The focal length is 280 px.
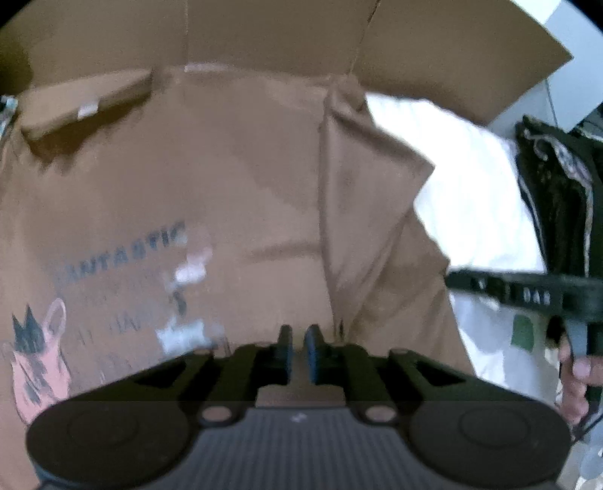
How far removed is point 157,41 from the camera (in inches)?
8.46

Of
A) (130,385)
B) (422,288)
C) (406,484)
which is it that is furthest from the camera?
(422,288)

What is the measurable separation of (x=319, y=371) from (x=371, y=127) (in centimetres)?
19.8

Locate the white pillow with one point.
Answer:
(463, 181)

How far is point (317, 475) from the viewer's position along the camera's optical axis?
37 mm

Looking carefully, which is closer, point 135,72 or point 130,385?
point 130,385

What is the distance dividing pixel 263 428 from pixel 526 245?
31.9cm

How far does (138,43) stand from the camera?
0.676ft

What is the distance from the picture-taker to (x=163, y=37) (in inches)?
8.41

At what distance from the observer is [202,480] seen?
34 millimetres

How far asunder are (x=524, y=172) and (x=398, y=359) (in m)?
0.317

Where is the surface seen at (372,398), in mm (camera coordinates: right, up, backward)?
(18, -36, -63)

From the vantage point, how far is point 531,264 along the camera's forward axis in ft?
0.751

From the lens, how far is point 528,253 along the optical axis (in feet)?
0.765

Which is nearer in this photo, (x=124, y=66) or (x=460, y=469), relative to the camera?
(x=460, y=469)

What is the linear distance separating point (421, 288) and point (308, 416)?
17.3 centimetres

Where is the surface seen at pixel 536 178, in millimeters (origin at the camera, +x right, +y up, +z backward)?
(274, 91, -232)

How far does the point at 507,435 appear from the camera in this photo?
0.038m
